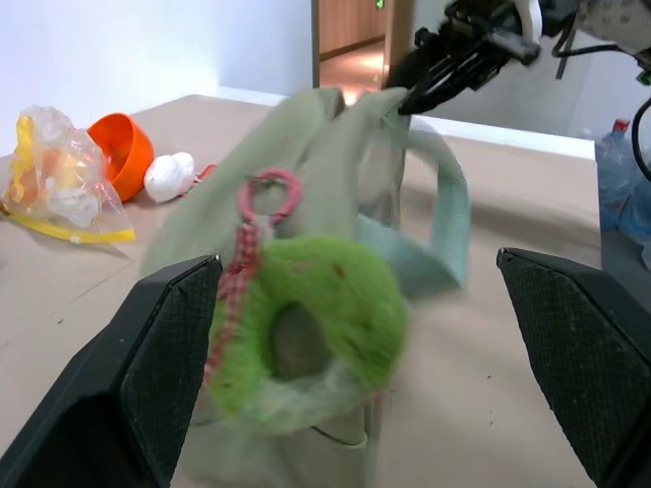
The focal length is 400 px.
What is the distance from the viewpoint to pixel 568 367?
0.244 ft

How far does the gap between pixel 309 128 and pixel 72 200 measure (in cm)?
25.1

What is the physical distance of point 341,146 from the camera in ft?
0.67

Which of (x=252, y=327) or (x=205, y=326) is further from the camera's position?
(x=252, y=327)

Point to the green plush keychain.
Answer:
[310, 329]

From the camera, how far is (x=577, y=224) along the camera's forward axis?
41.6 centimetres

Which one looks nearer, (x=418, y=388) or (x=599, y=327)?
(x=599, y=327)

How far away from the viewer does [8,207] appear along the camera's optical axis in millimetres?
420

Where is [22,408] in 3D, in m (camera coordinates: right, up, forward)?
(-0.187, -0.103, 0.245)

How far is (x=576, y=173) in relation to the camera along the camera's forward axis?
0.53m

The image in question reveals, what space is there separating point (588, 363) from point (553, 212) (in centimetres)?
42.2

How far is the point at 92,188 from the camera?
359 millimetres

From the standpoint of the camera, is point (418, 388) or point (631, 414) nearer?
point (631, 414)

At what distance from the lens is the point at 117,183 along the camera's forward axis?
0.42 m

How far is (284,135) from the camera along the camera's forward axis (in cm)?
22.1

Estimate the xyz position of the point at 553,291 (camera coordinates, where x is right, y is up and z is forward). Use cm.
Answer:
(4.5, -1.0, 7.8)

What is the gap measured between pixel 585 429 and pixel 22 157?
496mm
